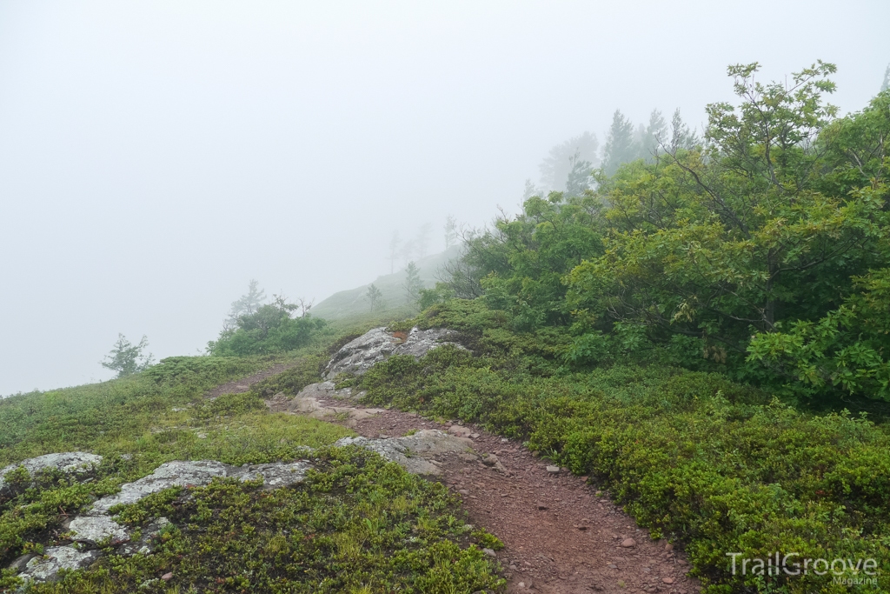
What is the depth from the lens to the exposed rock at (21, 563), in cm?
509.0
